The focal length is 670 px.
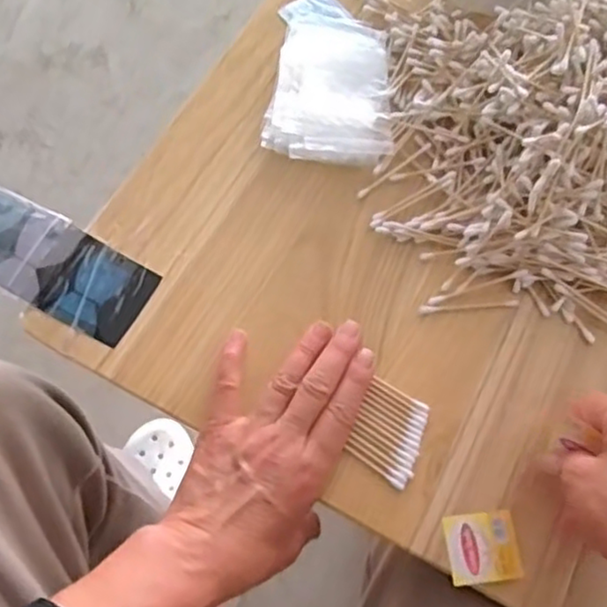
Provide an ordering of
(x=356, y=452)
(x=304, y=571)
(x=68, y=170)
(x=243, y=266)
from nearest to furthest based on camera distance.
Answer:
(x=356, y=452) → (x=243, y=266) → (x=304, y=571) → (x=68, y=170)

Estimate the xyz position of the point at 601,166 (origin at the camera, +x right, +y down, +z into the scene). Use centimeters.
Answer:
(20.4, -9.4, 45.6)

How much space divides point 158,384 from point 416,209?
0.739 ft

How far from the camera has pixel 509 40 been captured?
0.504 metres

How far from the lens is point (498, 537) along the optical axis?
1.354 feet

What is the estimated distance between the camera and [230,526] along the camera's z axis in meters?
0.378

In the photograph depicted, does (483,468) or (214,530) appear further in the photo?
(483,468)

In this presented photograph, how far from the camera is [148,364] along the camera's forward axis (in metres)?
0.442

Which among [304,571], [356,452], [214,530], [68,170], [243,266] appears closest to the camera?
[214,530]

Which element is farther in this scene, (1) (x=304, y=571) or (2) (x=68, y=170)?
(2) (x=68, y=170)

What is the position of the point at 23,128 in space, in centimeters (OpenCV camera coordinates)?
(-46.3, -29.0, 110.0)

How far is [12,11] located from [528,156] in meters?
1.086

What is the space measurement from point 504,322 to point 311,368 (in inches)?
5.65

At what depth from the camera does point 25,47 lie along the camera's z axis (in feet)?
3.828

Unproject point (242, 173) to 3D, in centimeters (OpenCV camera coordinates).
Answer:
(-4.6, -9.8, 50.2)

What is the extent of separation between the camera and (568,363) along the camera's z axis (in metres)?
0.460

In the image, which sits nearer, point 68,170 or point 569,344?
point 569,344

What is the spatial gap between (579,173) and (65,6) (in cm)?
107.0

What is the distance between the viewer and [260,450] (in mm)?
400

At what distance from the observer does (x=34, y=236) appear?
46.4cm

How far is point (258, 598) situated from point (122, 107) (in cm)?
79.3

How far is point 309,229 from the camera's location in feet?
1.597

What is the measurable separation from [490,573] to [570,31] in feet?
1.195
